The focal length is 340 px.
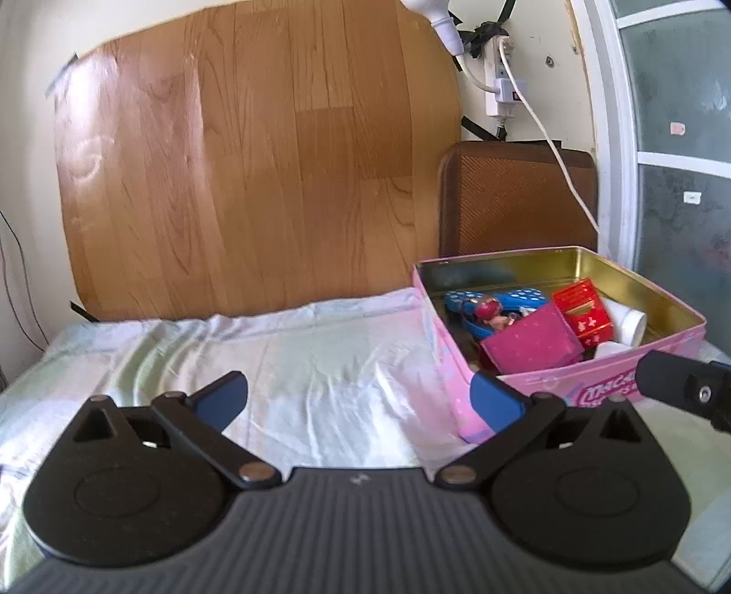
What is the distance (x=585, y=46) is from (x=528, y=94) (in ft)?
0.718

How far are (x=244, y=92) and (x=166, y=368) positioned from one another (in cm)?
42.2

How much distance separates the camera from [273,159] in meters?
0.482

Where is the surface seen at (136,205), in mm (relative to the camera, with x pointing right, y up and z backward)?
(-378, 153, -483)

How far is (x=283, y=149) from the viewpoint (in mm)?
478

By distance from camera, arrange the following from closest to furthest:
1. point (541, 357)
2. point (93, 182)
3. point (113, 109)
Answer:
point (541, 357), point (113, 109), point (93, 182)

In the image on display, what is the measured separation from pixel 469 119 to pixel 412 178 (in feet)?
0.502

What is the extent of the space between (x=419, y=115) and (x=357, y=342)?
360mm

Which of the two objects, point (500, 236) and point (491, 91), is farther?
point (500, 236)

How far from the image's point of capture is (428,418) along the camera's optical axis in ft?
0.936

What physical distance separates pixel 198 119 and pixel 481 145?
466 millimetres

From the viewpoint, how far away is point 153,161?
0.461m

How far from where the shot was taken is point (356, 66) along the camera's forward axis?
0.446 m

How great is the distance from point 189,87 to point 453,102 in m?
0.430

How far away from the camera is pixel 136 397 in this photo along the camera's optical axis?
32.7cm

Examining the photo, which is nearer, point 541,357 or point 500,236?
point 541,357

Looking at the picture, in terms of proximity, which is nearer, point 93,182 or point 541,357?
point 541,357

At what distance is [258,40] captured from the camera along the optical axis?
0.414 meters

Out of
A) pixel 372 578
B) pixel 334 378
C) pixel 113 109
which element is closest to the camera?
pixel 372 578

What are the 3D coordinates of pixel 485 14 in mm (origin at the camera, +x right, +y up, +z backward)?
(239, 518, -438)

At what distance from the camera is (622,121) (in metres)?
0.439

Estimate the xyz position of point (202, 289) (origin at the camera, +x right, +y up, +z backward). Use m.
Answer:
(-0.268, 0.009, -0.550)

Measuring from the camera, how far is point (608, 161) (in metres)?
0.512
